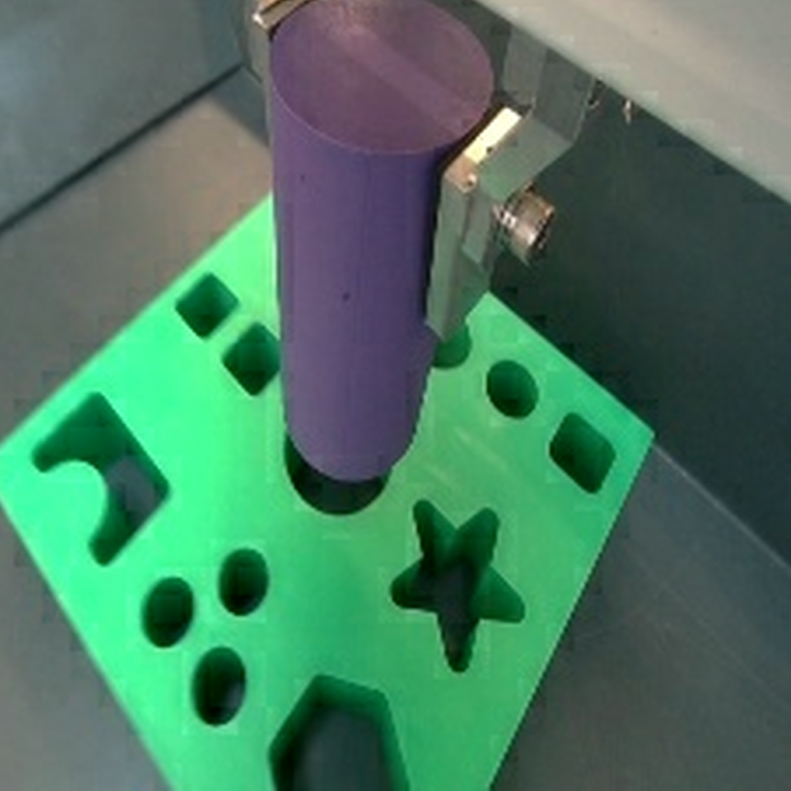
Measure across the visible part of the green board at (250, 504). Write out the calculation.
Actual size: about 24.1 cm
Opposite edges: (42, 406), (551, 647)
Apparent size = sqrt((551 - 42)^2 + (647 - 406)^2) = 563 px
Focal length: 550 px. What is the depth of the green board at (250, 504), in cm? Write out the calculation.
Depth = focal length * actual size / apparent size = 550 * 24.1 / 563 = 23.5 cm
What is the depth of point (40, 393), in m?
0.319
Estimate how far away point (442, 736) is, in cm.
20.1
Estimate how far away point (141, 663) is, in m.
0.209
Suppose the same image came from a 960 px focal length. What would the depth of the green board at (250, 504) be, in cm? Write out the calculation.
Depth = focal length * actual size / apparent size = 960 * 24.1 / 563 = 41.1 cm
